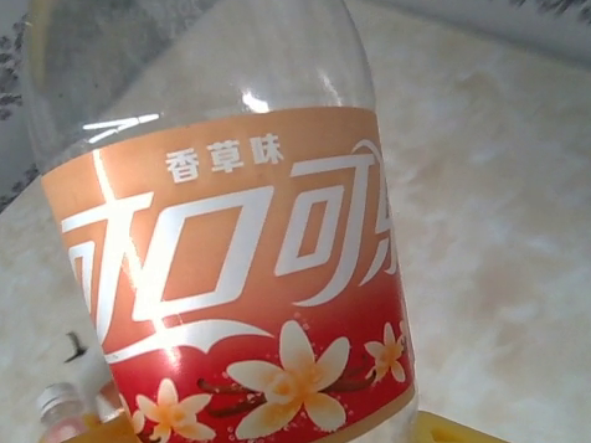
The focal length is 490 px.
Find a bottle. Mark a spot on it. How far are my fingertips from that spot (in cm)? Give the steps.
Where the fingertips would meet: at (291, 436), depth ≈ 9.3 cm
Bottle: at (198, 88), depth ≈ 6.7 cm
Ahead = object depth − fingertip depth = 6.7 − 9.3 = -2.6 cm
Right of the fingertips ≈ -1.3 cm
Down from the fingertips ≈ -5.8 cm
Straight-line distance = √(ahead² + right² + down²) = √((-2.6)² + (-1.3)² + (-5.8)²) = 6.5 cm
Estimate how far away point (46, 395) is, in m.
0.374
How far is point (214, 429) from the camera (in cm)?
6.5
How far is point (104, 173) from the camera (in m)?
0.065
